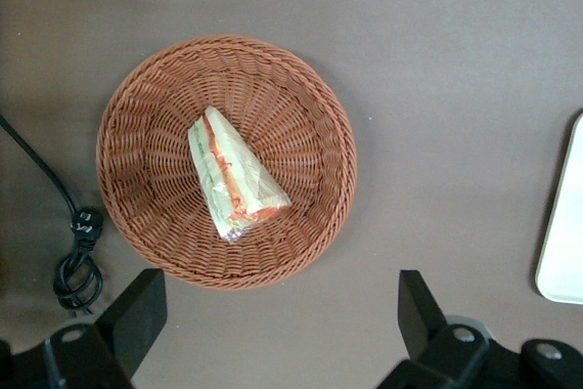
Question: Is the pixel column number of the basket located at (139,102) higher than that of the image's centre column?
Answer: No

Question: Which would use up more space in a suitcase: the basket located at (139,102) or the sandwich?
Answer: The basket

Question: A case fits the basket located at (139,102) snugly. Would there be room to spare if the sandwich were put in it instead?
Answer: Yes

